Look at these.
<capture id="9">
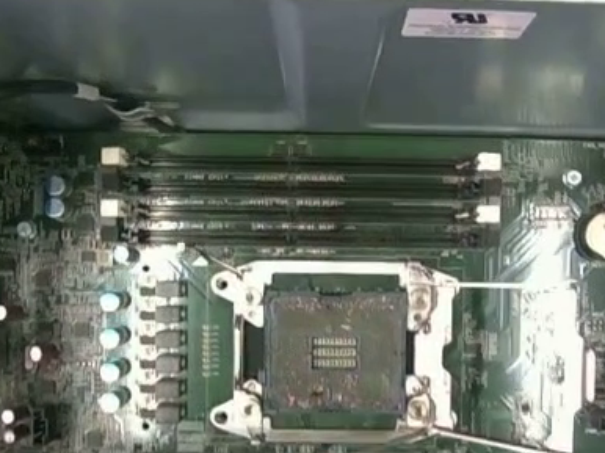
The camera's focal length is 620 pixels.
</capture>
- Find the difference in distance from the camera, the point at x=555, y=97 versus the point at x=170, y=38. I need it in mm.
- 40 mm.
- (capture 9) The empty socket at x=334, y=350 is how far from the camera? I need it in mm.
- 256 mm.
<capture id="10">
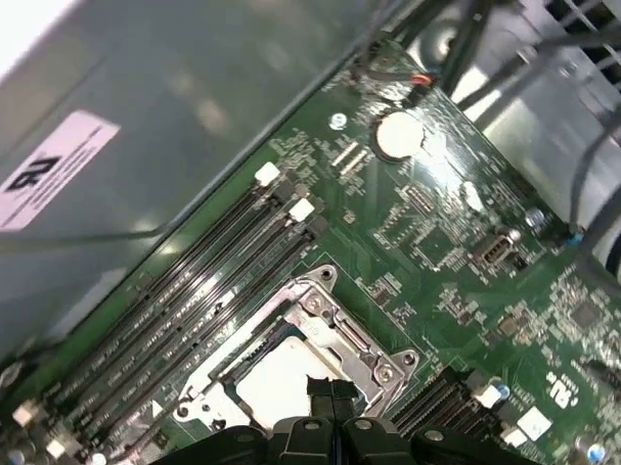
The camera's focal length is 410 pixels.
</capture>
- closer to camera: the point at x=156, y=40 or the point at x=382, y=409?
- The point at x=156, y=40.
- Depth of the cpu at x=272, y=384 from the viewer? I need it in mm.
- 183 mm.
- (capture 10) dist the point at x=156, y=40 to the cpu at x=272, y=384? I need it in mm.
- 152 mm.
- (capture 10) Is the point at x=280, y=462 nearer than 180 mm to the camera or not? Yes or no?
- Yes.
